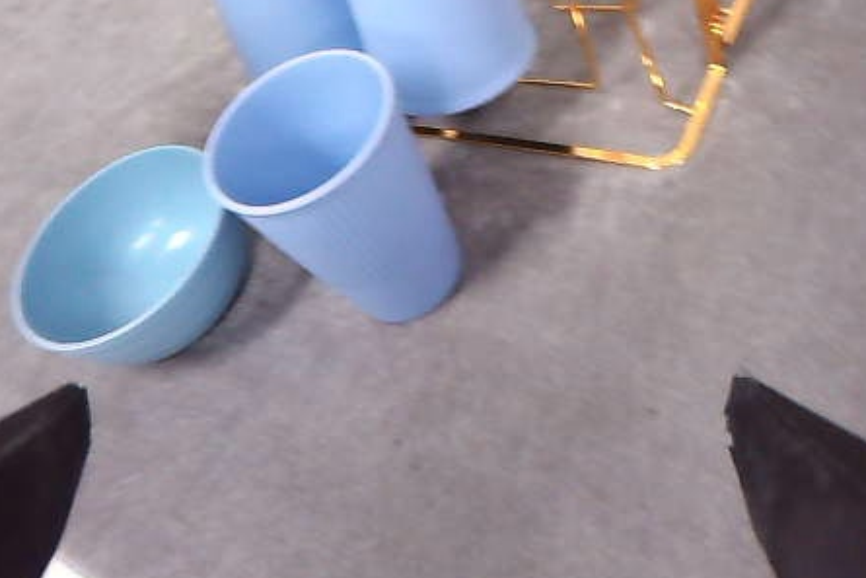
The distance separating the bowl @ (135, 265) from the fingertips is 15.2 inches.
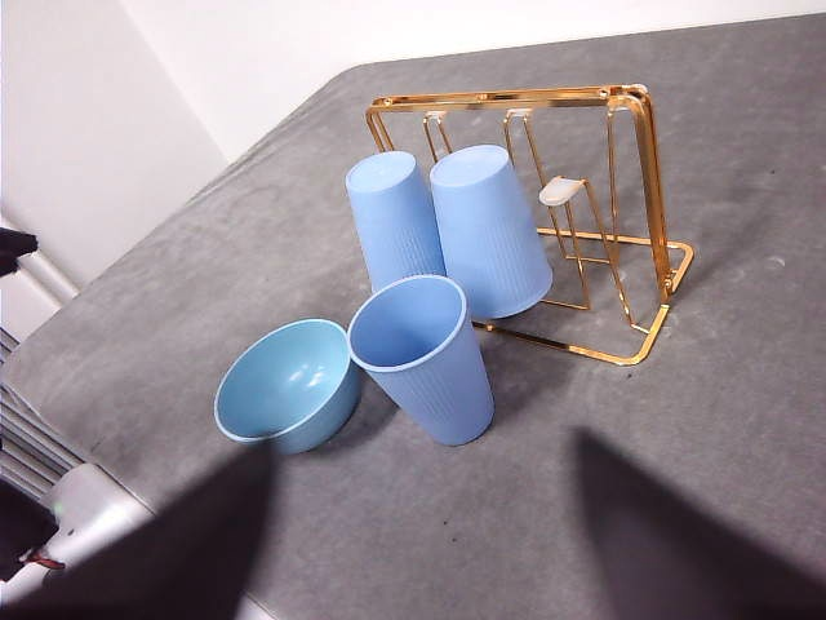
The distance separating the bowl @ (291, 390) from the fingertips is 16.0 inches.
